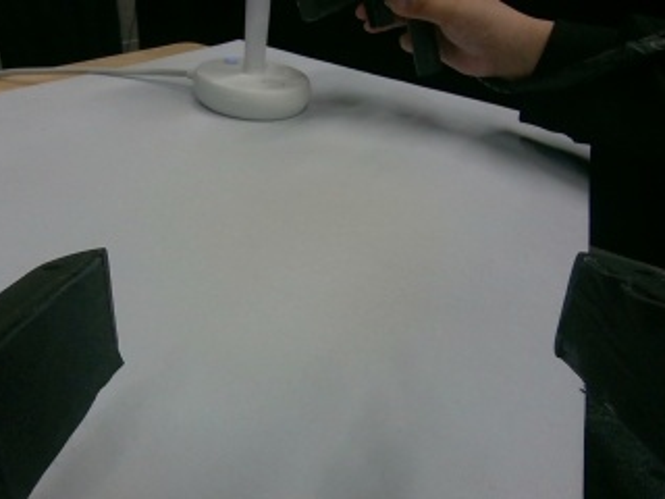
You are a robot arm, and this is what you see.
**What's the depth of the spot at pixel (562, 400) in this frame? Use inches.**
That's 8.3 in.

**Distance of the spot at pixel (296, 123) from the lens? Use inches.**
17.0 in from the camera.

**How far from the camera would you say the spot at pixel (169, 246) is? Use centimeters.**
I'd say 25.2 cm.

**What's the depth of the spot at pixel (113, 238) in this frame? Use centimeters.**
It's about 24.9 cm away.

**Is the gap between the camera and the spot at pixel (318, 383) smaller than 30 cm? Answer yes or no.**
yes

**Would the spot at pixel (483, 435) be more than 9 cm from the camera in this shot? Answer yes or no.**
yes

